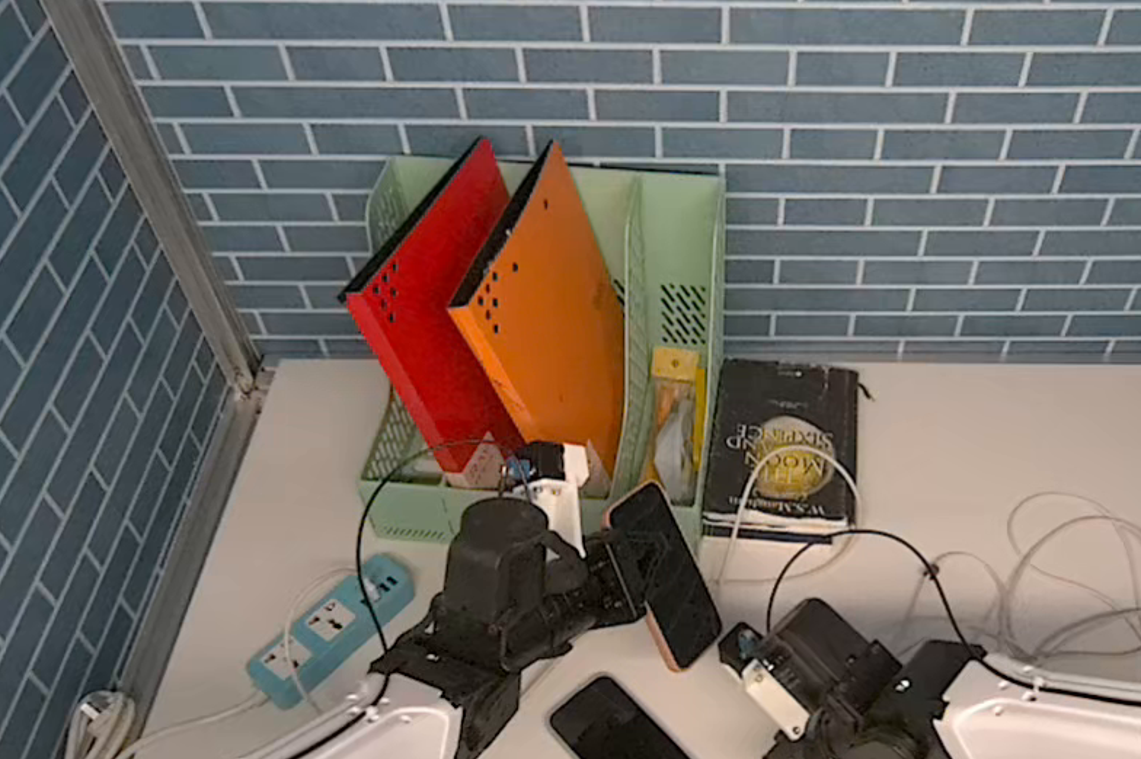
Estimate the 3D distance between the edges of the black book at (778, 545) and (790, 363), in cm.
23.0
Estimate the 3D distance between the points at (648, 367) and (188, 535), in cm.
52.1
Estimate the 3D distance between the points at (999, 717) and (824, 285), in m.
0.671
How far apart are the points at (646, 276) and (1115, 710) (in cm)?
69.3
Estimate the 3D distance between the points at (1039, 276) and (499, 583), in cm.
76.3
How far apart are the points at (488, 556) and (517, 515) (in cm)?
4.8
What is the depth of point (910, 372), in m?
1.251
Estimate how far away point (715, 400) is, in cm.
116.8
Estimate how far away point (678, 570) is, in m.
0.898
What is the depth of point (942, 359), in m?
1.277
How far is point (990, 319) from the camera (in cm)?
123.2
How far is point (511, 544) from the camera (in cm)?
67.2
